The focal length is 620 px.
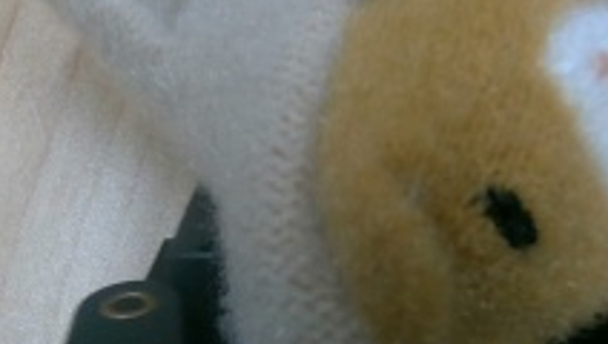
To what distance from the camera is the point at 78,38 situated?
12.1 cm

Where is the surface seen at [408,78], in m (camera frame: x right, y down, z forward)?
(0.011, -0.010, 0.068)

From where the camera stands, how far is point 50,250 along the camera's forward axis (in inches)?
4.38

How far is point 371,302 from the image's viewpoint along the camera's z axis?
0.220 feet

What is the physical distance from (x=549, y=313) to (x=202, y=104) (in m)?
0.053

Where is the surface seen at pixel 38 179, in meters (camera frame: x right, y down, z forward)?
(-0.049, 0.002, 0.116)

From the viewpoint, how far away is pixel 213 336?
80mm

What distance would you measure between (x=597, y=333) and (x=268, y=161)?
1.85 inches

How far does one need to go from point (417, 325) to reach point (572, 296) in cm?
1.8

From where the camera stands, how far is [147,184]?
0.115 metres

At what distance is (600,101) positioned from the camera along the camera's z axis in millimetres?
66

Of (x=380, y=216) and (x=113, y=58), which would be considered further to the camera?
(x=113, y=58)

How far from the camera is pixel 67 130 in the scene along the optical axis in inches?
4.73

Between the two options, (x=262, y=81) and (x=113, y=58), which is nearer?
(x=262, y=81)

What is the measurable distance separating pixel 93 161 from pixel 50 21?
30 millimetres

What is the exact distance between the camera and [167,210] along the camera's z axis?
0.372ft

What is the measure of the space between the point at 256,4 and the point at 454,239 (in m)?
0.042

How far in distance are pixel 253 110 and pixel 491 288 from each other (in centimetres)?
3.5

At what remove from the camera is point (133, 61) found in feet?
0.347

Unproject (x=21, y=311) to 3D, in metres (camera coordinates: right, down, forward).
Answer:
(-0.049, 0.024, 0.107)
